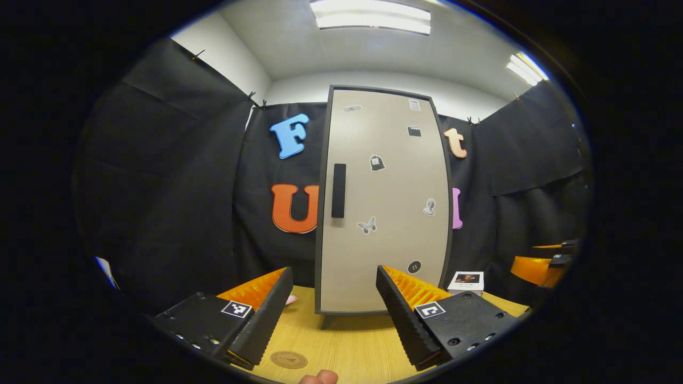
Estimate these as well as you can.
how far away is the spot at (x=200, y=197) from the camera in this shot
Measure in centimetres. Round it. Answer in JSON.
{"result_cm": 68}

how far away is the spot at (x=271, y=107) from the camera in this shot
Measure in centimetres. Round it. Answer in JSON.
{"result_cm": 107}

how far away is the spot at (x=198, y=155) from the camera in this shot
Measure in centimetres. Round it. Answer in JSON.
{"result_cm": 65}

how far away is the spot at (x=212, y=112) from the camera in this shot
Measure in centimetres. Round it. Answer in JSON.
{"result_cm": 67}

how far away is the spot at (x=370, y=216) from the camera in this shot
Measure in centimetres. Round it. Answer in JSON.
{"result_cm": 43}

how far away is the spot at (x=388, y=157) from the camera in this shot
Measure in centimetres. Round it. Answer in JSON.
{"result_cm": 45}

